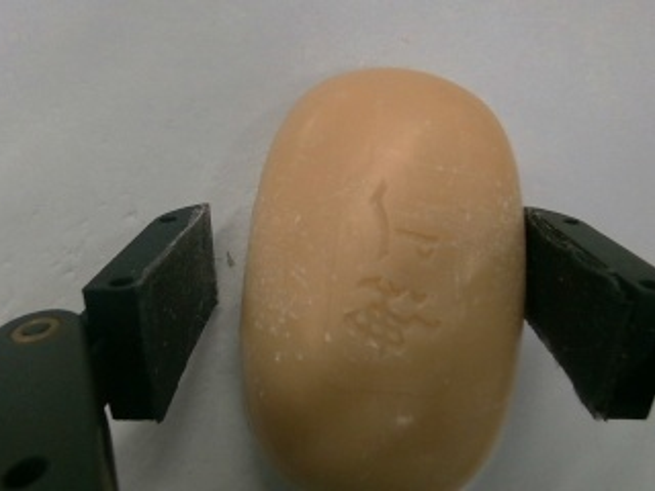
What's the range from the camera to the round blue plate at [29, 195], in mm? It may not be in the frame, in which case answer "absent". absent
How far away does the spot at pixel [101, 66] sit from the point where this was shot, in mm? 114mm.
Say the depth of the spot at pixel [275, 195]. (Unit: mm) 82mm.
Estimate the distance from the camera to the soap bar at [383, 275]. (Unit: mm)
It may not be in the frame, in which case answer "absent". 74mm.
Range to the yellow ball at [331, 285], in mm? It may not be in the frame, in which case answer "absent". absent
